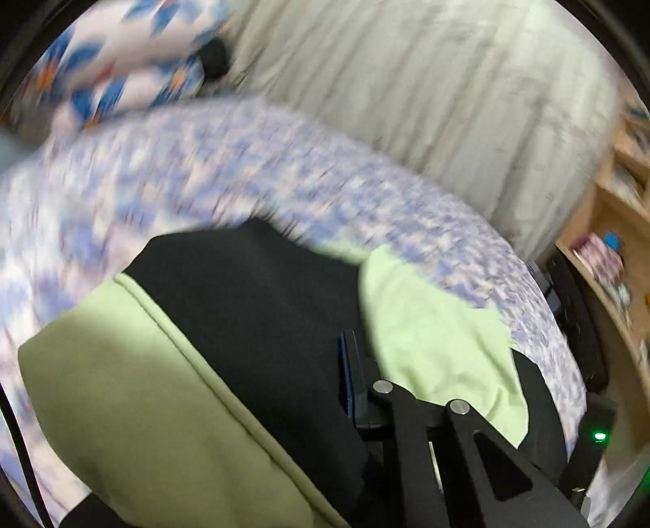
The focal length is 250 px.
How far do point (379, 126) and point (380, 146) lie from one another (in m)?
0.111

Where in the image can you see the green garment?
(121, 398)

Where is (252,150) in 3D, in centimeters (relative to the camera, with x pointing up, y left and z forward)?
(26.0, 14.8, 45.8)

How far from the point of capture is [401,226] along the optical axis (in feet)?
1.570

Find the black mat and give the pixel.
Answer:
[260, 308]

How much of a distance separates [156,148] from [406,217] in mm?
523

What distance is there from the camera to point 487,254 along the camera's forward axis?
0.650 metres

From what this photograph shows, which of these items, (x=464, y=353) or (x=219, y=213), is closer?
(x=464, y=353)

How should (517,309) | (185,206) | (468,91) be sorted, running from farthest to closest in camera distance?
(468,91) → (517,309) → (185,206)

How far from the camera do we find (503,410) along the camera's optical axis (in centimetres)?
20.4

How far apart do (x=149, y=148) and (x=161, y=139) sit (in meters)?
0.052

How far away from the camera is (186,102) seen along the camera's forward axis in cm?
52.9

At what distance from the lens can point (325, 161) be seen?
1.866 feet

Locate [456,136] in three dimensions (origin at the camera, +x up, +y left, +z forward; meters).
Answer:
(0.700, -0.668, 0.992)

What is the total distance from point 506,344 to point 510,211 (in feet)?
3.816

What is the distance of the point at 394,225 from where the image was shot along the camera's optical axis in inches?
18.32

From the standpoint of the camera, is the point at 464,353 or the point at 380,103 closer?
the point at 464,353

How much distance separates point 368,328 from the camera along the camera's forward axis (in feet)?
0.675

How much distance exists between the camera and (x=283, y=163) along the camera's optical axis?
18.34 inches
